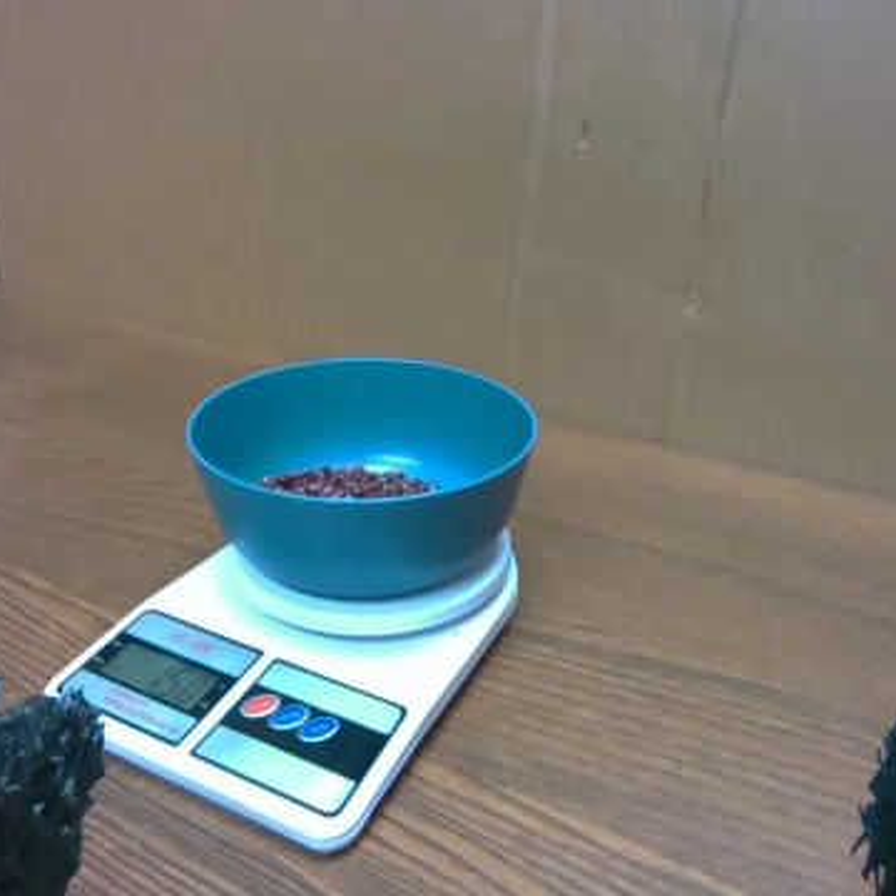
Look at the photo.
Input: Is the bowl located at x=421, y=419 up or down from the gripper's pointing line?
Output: down
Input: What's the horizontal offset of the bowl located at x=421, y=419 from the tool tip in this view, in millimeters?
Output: 46 millimeters to the left
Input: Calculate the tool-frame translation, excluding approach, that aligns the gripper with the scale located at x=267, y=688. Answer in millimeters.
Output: 98 millimeters to the left and 163 millimeters down
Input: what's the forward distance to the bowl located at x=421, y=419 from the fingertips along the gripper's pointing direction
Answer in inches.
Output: 14.3 inches
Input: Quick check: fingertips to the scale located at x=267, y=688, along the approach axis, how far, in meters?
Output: 0.193 meters
